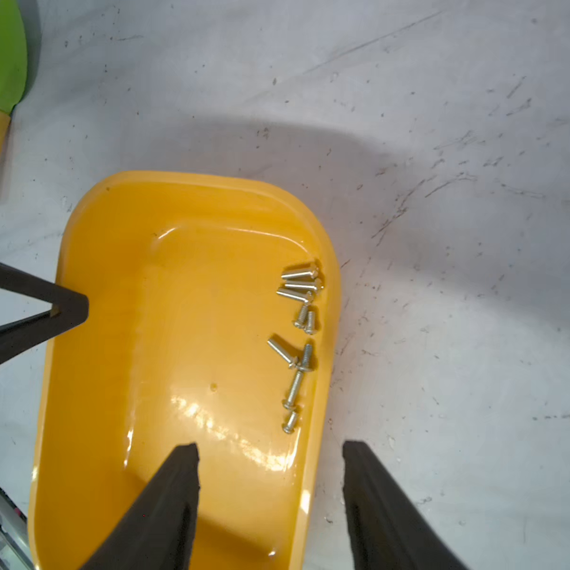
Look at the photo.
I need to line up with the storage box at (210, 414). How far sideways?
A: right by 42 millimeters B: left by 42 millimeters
B
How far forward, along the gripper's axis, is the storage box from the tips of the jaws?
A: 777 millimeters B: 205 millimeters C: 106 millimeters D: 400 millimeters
C
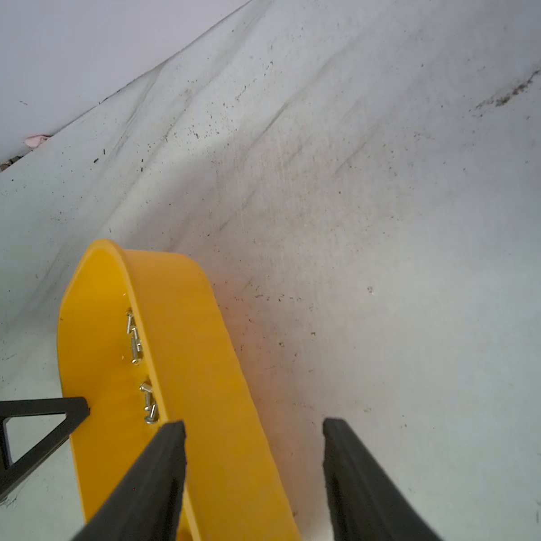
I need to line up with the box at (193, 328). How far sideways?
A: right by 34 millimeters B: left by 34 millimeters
B
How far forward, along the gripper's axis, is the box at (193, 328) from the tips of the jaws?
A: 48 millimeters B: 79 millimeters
B
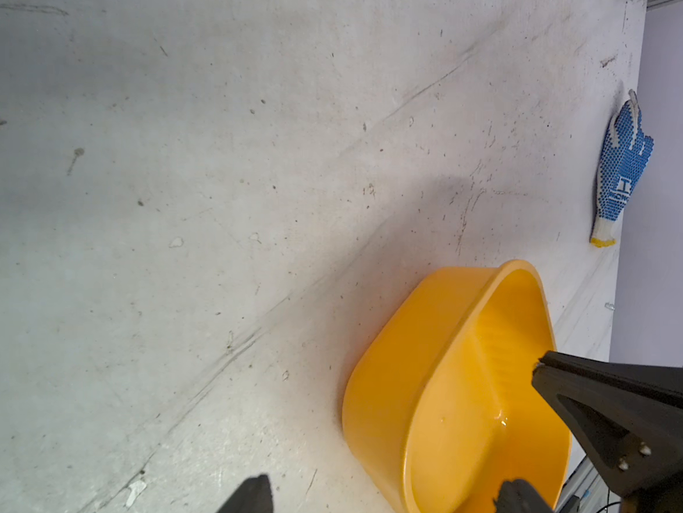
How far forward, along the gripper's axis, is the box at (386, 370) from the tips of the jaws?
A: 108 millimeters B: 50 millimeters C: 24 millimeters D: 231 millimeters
A
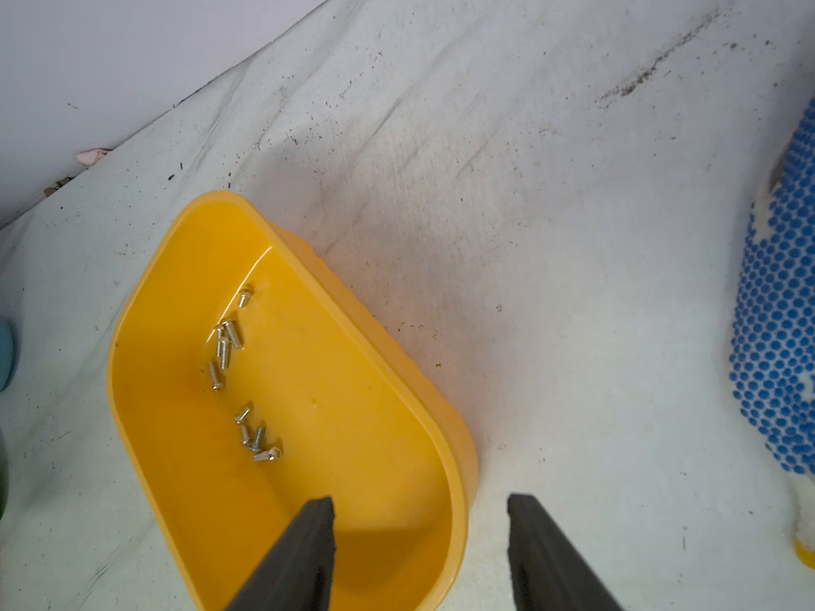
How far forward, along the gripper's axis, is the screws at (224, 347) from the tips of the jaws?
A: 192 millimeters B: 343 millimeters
A
